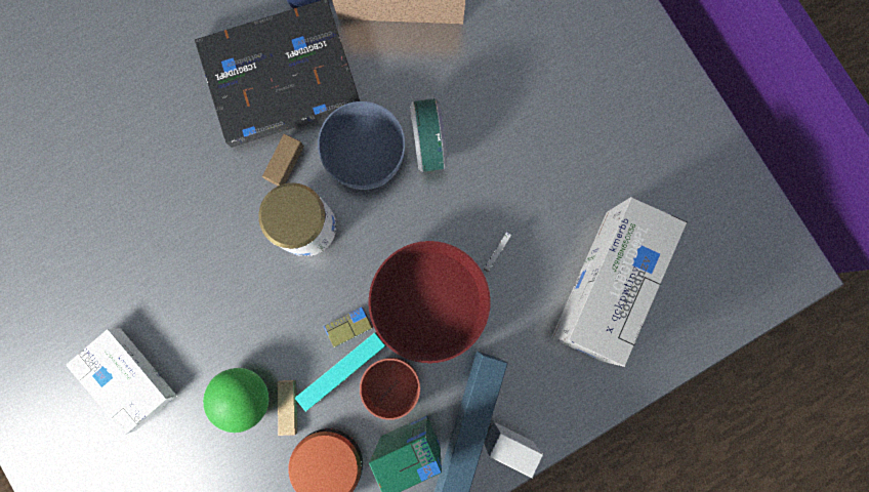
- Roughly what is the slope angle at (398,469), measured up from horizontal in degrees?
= 0
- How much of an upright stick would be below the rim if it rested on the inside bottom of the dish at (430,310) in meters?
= 0.049
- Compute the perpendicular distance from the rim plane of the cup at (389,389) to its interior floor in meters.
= 0.056
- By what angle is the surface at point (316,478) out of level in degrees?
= 0
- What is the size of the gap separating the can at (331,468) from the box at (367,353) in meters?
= 0.028
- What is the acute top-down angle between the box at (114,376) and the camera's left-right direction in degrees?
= 49
